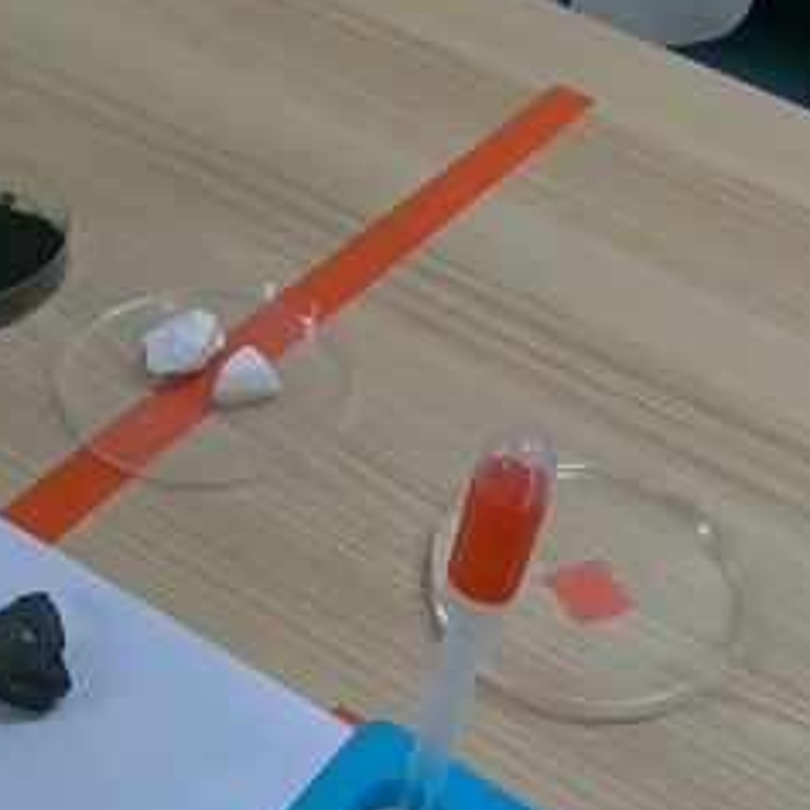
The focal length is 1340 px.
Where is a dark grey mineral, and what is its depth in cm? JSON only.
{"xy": [18, 640], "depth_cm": 33.5}
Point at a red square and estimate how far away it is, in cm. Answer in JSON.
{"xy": [589, 589], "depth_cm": 39.5}
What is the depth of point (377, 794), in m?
0.260
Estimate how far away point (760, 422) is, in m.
0.454
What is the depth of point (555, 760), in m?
0.357
